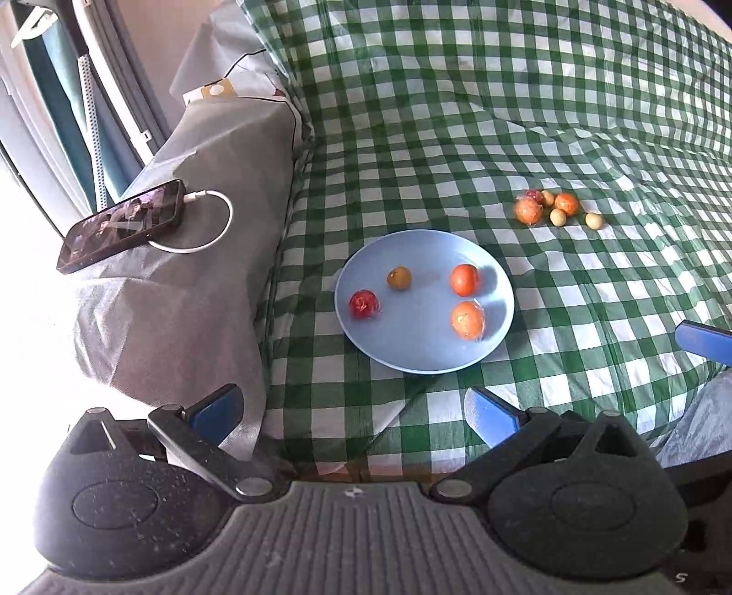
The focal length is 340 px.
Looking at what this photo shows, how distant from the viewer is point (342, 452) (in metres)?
0.299

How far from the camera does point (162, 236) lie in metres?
0.273

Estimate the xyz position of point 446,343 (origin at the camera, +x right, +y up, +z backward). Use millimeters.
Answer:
(93, -39, -343)

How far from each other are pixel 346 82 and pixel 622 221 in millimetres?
563

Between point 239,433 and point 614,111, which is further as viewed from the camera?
point 614,111

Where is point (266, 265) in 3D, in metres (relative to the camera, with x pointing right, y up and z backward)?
(-0.105, 0.047, -0.386)

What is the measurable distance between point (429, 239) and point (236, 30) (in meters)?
0.589

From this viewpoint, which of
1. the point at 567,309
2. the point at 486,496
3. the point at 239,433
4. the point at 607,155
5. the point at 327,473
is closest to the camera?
the point at 486,496

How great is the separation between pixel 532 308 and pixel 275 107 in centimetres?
46.3

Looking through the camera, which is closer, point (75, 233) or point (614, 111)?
point (75, 233)

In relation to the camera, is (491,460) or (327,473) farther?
(327,473)

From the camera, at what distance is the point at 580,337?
0.325m

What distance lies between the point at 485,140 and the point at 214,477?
67.4cm

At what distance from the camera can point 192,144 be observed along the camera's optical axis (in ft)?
1.212

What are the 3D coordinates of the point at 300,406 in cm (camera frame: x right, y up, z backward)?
(-5.6, -9.9, -32.2)

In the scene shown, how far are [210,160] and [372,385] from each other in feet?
1.020

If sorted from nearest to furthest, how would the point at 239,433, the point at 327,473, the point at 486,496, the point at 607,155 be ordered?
the point at 486,496, the point at 239,433, the point at 327,473, the point at 607,155

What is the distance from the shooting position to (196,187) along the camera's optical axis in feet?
1.043

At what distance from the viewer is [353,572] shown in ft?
0.129

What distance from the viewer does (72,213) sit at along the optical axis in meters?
0.731

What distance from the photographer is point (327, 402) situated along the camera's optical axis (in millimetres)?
323

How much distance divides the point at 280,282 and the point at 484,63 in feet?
1.930

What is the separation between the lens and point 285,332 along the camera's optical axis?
37.3 centimetres
